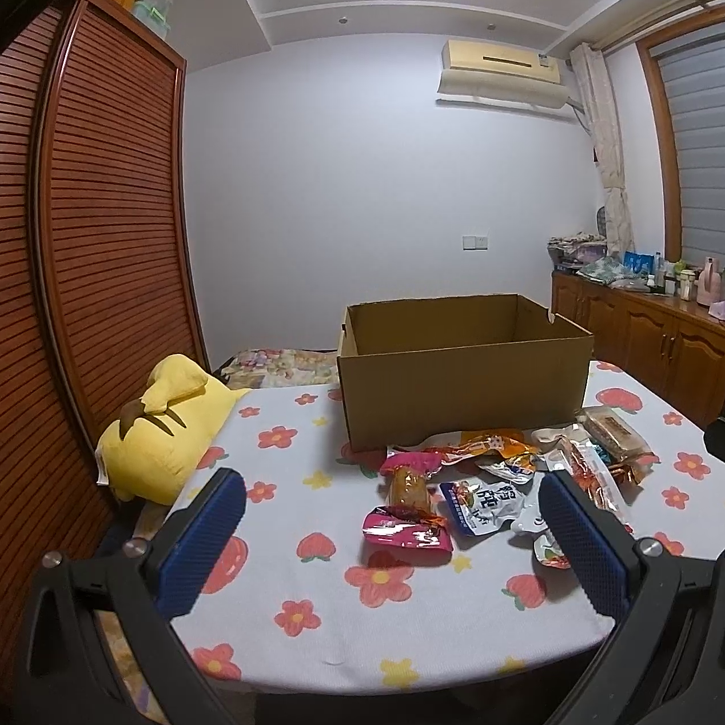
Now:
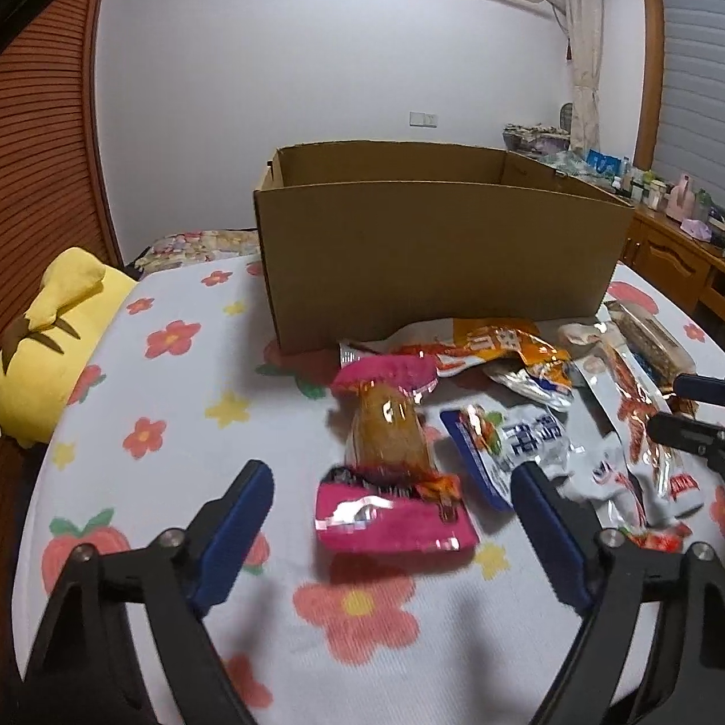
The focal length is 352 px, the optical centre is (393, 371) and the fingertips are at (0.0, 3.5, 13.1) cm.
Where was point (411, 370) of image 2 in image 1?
[426, 460]
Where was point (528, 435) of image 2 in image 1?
[491, 497]
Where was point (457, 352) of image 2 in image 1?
[460, 452]
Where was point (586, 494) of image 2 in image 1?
[525, 530]
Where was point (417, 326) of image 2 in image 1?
[438, 436]
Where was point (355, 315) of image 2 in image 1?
[399, 429]
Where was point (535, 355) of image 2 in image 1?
[511, 452]
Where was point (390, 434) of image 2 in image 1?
[407, 491]
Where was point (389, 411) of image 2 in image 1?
[409, 480]
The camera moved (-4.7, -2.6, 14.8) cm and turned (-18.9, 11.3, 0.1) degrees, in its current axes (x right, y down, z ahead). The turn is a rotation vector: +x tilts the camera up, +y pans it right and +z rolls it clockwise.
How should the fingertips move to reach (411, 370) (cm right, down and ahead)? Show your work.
Same point in image 1: (426, 460)
Lens distortion: small
With the camera's turn undone = (426, 460) rotated by (18.9, -11.3, -0.1) degrees = (356, 342)
Parallax in x = 356 - 411 = -55 px
Pixels from centre = 356 - 393 = -37 px
Depth = (focal length · move right - pixels from centre · move ahead) / parallax = (352 · (-4.7) - (-37) · 14.8) / (-55) = (-1654.4 - (-547.6)) / (-55) = -1106.8 / (-55) = 20.1 cm
Right of the camera = (x - centre x) · depth / focal length = (411 - 393) · 20.1 / 352 = 1.0 cm
Down from the camera = (y - centre y) · depth / focal length = (370 - 371) · 20.1 / 352 = -0.1 cm
From the fingertips = (right, down, depth) - fingertips = (1.0, -0.1, 20.1) - (0.0, 3.5, 13.1) = (1.0, -3.6, 7.0) cm
Would the fingertips close on that exact spot? no
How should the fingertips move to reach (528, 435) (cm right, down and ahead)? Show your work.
Same point in image 1: (491, 497)
Lens distortion: small
With the camera's turn undone = (491, 497) rotated by (18.9, -11.3, -0.1) degrees = (415, 373)
Parallax in x = 415 - 528 = -113 px
Pixels from centre = 415 - 393 = 22 px
Depth = (focal length · move right - pixels from centre · move ahead) / parallax = (352 · (-4.7) - 22 · 14.8) / (-113) = (-1654.4 - 325.6) / (-113) = -1980 / (-113) = 17.5 cm
Right of the camera ≈ 7.1 cm
Down from the camera ≈ 3.4 cm
From the fingertips = (right, down, depth) - fingertips = (7.1, 3.4, 17.5) - (0.0, 3.5, 13.1) = (7.1, -0.1, 4.4) cm
Would the fingertips close on that exact spot? no
